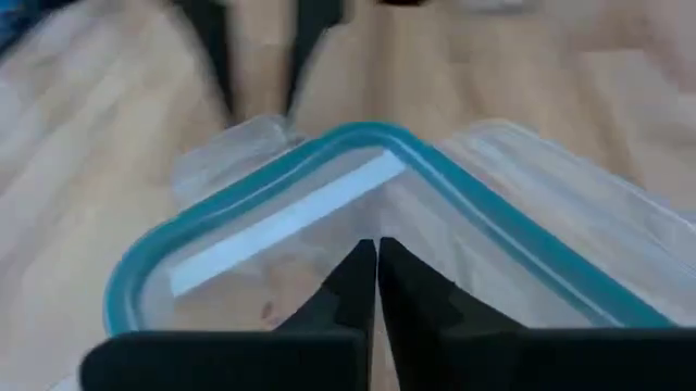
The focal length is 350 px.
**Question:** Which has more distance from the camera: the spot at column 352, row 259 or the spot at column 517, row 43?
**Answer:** The spot at column 517, row 43.

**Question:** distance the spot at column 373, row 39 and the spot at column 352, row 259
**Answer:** 19.4 cm.

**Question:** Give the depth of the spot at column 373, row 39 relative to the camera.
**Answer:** 23.9 cm.

